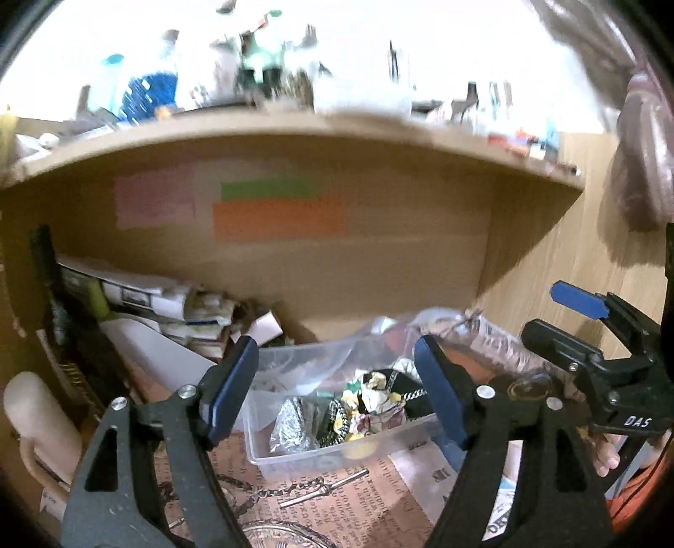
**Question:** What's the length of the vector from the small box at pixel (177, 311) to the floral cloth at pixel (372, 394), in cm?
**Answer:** 23.6 centimetres

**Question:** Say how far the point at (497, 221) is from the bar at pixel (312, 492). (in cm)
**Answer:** 54.5 centimetres

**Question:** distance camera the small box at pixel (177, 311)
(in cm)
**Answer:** 25.1 centimetres

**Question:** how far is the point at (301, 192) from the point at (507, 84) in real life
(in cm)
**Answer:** 43.1 centimetres

